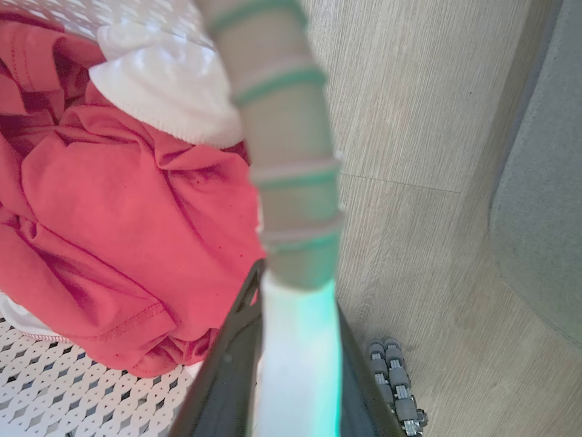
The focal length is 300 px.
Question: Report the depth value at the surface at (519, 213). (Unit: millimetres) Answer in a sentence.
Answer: The distance from the camera to the surface at (519, 213) is 240 millimeters.

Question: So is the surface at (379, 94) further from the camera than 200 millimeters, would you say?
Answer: yes

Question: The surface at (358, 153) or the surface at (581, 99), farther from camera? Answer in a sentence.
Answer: Measured from the camera, the farther of the surface at (358, 153) and the surface at (581, 99) is the surface at (358, 153).

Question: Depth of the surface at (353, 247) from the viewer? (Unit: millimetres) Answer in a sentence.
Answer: The depth at the surface at (353, 247) is 427 millimeters.

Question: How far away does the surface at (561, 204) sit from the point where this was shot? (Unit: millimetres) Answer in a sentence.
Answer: Measured from the camera, the surface at (561, 204) is 199 millimeters away.

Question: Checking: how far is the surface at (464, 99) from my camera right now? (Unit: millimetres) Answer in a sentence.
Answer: The camera sees the surface at (464, 99) at a depth of 368 millimeters.

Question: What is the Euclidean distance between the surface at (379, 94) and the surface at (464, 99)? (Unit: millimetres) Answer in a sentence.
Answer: The surface at (379, 94) and the surface at (464, 99) are 102 millimeters apart.

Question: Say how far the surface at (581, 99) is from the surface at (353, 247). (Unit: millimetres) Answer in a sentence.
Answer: Measured in 3D, the distance from the surface at (581, 99) to the surface at (353, 247) is 280 millimeters.

